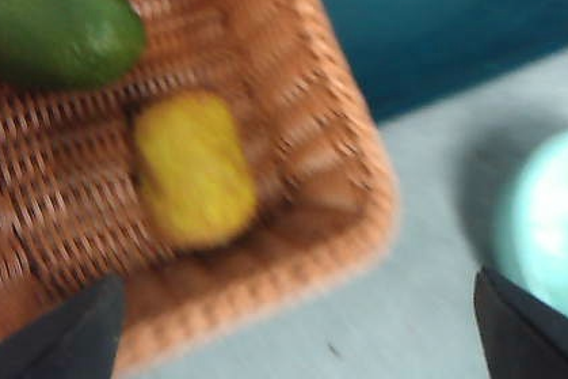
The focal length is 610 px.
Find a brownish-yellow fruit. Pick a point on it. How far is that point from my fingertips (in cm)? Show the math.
Where the fingertips would meet: at (306, 289), depth ≈ 12.3 cm
Brownish-yellow fruit: at (194, 170), depth ≈ 27.3 cm
Ahead = object depth - fingertip depth = 27.3 - 12.3 = 15.0 cm
Right of the fingertips ≈ -4.9 cm
Down from the fingertips ≈ -1.6 cm
Straight-line distance = sqrt(ahead^2 + right^2 + down^2) = sqrt(15.0^2 + (-4.9)^2 + (-1.6)^2) = 15.9 cm
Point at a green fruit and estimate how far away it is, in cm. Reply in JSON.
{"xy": [45, 23], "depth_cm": 26.3}
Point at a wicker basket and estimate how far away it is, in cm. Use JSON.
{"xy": [319, 237], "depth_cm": 27.5}
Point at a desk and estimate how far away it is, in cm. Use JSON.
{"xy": [400, 359], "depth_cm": 32.7}
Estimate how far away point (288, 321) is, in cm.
31.6
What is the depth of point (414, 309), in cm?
33.6
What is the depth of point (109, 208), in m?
0.299
